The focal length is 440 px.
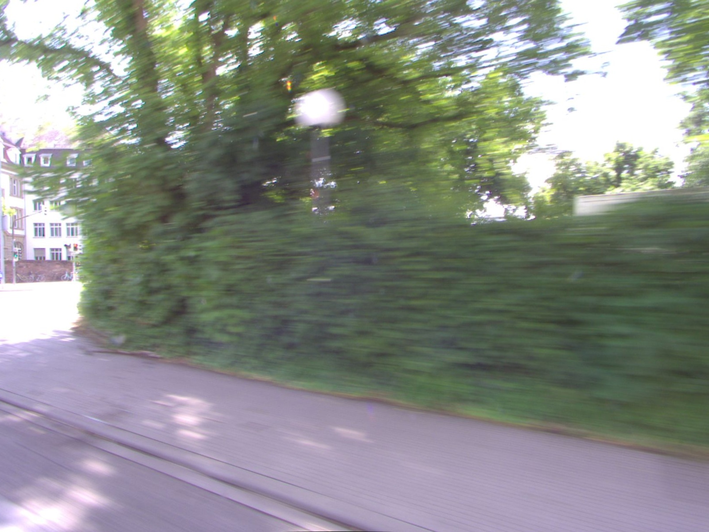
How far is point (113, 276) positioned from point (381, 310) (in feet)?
20.2

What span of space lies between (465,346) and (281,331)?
260 cm

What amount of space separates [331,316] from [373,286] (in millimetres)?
693

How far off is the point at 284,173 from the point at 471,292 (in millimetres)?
4748

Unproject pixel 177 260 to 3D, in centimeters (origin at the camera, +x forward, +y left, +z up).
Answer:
(686, 284, 8)

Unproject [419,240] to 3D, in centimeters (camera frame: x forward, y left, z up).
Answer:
(485, -72, 27)

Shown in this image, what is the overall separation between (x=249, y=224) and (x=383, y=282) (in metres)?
2.68

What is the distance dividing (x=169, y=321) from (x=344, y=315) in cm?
375

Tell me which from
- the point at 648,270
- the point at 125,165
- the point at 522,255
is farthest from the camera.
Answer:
the point at 125,165

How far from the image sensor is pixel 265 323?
6083mm

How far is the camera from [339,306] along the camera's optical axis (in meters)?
5.36

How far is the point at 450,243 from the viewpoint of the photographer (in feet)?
15.2

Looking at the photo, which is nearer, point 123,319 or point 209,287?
point 209,287

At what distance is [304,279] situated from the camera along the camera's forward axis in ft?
18.5

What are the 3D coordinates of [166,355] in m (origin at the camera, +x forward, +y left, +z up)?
(7.04, 3.11, -1.42)

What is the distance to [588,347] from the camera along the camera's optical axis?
4.19m

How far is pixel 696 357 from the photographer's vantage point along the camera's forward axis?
3611 millimetres

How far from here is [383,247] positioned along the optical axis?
184 inches

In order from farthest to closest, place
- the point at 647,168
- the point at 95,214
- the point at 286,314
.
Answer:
the point at 647,168 → the point at 95,214 → the point at 286,314

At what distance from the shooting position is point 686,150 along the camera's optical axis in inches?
142

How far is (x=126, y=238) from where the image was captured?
26.5 ft

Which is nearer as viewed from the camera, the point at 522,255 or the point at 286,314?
the point at 522,255
